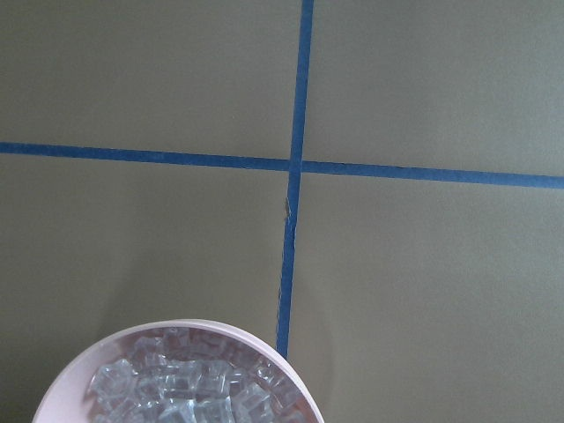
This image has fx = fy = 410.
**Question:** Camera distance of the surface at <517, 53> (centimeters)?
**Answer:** In camera coordinates, the surface at <517, 53> has a depth of 34.7 cm.

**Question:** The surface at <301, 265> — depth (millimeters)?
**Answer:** The range from the camera to the surface at <301, 265> is 354 mm.

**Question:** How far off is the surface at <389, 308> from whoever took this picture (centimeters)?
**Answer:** From where the picture was taken, the surface at <389, 308> is about 35.0 cm away.

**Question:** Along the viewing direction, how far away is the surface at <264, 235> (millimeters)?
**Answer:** The estimated depth of the surface at <264, 235> from the camera is 356 mm.

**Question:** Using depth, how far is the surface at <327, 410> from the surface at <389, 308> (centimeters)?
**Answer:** The distance separating the surface at <327, 410> and the surface at <389, 308> is roughly 10.3 cm.

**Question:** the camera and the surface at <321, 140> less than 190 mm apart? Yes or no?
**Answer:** no

